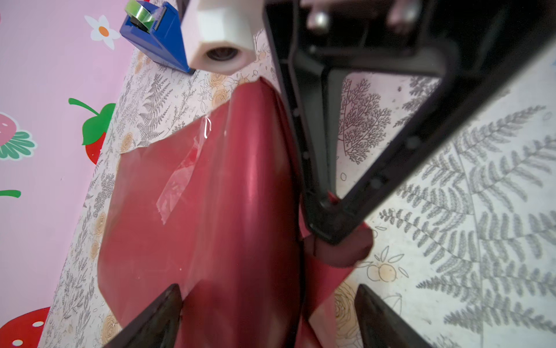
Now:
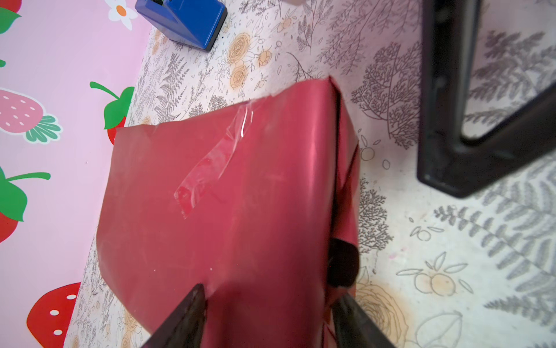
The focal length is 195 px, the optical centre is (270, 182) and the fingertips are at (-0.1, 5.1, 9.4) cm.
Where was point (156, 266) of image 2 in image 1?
[140, 273]
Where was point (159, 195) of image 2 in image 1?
[145, 207]
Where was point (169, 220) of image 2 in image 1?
[151, 229]
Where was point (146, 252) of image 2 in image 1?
[134, 262]
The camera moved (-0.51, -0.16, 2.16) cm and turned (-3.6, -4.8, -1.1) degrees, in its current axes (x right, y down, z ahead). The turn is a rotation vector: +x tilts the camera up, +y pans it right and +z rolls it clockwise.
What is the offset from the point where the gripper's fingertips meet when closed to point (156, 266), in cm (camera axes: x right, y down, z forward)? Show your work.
Same point in image 1: (140, 273)
Lens distortion: small
With the camera's turn undone = (140, 273) rotated by (3.6, 4.8, 1.1) degrees = (164, 252)
Shift in y = 252 - 266 = -14 px
Pixels from centre = 252 - 182 = 70 px
Depth = (focal length × move down - pixels from centre × move ahead) / shift = (195 × (-0.16) - 70 × 2.16) / (-14) = (-31.2 - 151.2) / (-14) = -182.4 / (-14) = 13.0 cm
Right of the camera ≈ -7.6 cm
Down from the camera ≈ 5.2 cm
Offset = (right, down, depth) - fingertips = (-7.6, 5.2, 13.0) - (-0.1, 5.1, 9.4) = (-7.5, 0.1, 3.6) cm
Between the fingers? no
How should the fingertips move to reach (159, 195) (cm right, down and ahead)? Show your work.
Same point in image 1: (145, 207)
Lens distortion: small
With the camera's turn undone = (145, 207) rotated by (3.6, 4.8, 1.1) degrees = (167, 192)
Shift in x = 167 - 159 = 8 px, too small to triangulate
Estimated depth ≈ 14.1 cm
Right of the camera = (x - centre x) × depth / focal length = (159 - 270) × 14.1 / 195 = -8.0 cm
Down from the camera = (y - centre y) × depth / focal length = (195 - 182) × 14.1 / 195 = 0.9 cm
Offset = (right, down, depth) - fingertips = (-8.0, 0.9, 14.1) - (-0.1, 5.1, 9.4) = (-7.9, -4.2, 4.7) cm
Between the fingers? no
